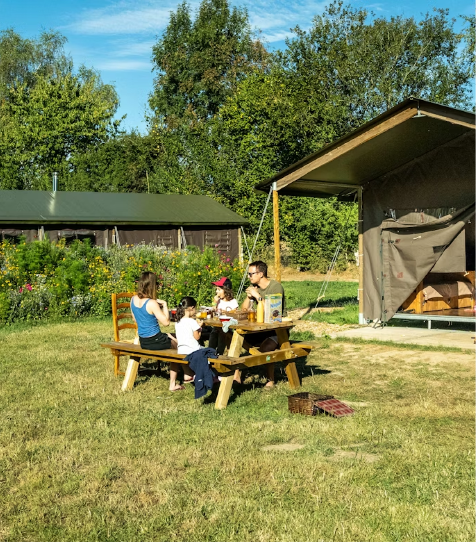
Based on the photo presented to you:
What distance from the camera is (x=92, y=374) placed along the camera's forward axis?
820 cm

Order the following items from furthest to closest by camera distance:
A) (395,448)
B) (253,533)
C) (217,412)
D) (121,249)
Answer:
(121,249) > (217,412) > (395,448) > (253,533)

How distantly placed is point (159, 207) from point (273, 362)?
19.2m

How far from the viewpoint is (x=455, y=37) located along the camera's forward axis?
98.5ft

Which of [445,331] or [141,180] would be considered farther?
[141,180]

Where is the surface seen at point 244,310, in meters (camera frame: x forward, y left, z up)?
(7.55, -0.07, -0.44)

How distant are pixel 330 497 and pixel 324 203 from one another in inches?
998

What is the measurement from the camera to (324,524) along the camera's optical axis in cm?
372

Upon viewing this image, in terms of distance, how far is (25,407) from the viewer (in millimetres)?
6629

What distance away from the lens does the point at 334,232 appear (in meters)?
28.8

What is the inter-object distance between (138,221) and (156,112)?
20.2 meters

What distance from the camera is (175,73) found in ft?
136

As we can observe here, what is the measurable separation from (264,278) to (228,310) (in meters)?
0.57

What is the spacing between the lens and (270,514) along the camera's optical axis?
388cm

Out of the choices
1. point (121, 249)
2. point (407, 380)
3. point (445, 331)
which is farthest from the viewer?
point (121, 249)

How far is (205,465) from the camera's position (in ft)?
15.6

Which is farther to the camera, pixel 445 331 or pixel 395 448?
pixel 445 331

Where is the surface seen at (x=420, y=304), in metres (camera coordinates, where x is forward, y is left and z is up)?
(12.14, -3.25, -0.59)

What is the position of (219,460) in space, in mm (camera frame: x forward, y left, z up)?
(4832, 129, -1342)

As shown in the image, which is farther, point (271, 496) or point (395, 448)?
point (395, 448)

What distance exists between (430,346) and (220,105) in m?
32.5

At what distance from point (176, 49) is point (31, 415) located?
127 ft

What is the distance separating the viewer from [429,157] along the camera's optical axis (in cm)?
1157
